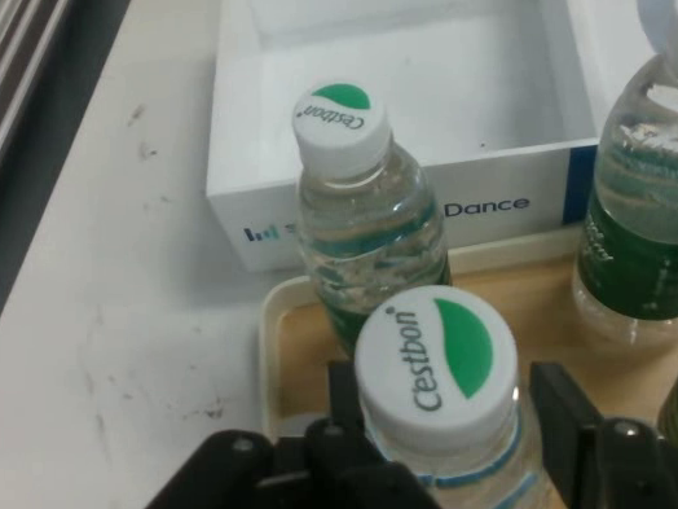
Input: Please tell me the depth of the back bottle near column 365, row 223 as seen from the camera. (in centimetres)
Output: 28.4
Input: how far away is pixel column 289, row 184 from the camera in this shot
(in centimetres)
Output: 38.8
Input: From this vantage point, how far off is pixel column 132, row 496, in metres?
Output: 0.399
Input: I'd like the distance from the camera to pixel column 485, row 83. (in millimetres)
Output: 495
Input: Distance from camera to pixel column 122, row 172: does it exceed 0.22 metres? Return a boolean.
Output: true
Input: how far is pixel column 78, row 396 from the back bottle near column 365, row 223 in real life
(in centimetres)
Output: 23.6
